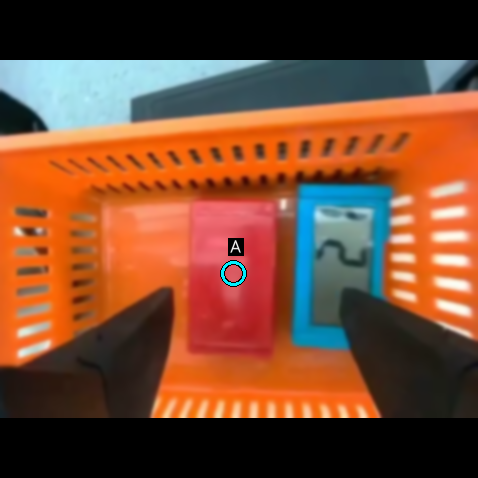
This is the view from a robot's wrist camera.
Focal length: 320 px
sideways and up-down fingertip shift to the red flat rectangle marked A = 8 mm to the left, 4 mm up
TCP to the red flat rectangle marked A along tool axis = 11 mm
